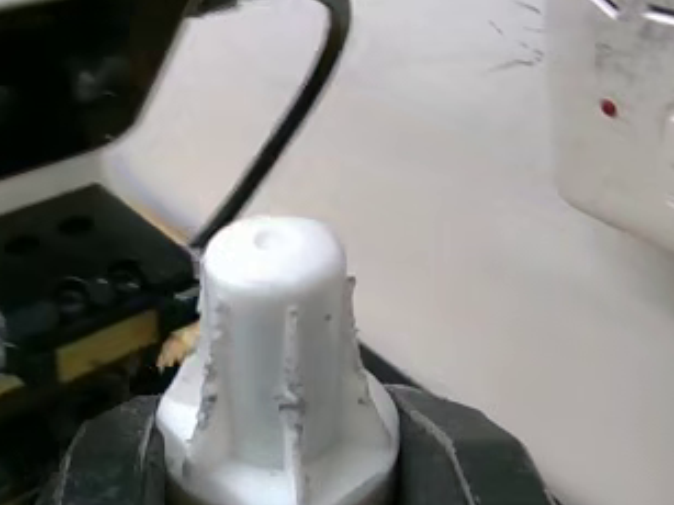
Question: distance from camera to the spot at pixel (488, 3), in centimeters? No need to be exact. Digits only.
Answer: 28

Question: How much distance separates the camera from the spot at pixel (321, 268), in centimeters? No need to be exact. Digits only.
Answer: 8

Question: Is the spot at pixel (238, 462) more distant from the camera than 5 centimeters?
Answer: Yes.

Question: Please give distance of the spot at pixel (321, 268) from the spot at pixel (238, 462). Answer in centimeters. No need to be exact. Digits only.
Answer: 2

